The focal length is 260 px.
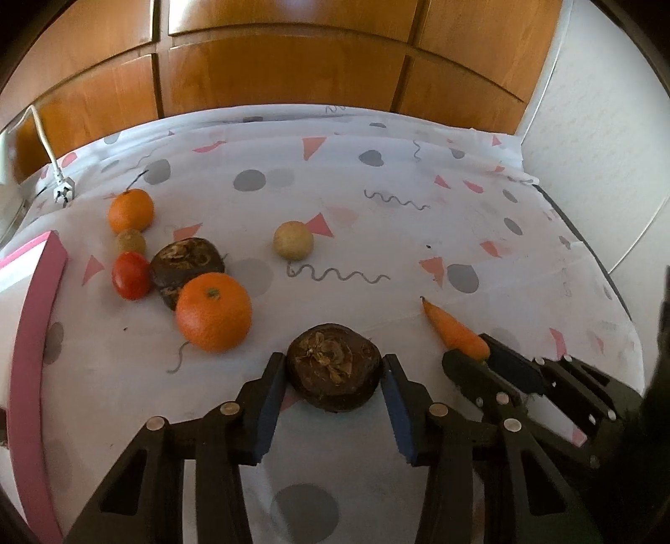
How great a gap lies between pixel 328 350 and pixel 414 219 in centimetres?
15.8

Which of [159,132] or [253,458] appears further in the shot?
[159,132]

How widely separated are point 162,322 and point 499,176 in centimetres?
47.4

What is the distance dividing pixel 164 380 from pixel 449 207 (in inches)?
11.11

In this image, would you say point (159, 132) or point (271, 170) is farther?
point (159, 132)

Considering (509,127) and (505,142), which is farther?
(509,127)

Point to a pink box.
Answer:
[29, 335]

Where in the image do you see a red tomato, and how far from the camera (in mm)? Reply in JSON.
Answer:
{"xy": [130, 275], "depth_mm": 115}

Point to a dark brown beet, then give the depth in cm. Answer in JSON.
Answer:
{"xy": [335, 365], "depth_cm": 10.6}

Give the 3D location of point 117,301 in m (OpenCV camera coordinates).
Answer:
(-0.136, 0.006, 0.121)

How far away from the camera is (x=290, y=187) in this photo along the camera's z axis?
0.213m

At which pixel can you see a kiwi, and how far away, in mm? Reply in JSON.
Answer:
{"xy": [130, 241], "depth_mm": 128}

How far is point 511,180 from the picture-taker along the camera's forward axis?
344mm

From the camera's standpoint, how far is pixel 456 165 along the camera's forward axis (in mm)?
291

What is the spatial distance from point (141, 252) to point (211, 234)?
0.176ft

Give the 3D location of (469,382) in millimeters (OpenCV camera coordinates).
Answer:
(71, 47, 113)

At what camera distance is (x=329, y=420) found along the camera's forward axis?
109mm

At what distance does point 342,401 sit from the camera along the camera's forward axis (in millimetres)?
102

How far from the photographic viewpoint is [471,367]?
11.4 cm

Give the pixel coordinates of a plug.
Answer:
[63, 193]

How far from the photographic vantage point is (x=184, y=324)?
10.2 centimetres

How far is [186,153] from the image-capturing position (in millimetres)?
192

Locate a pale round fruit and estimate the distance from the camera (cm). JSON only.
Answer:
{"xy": [293, 240], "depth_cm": 15.6}
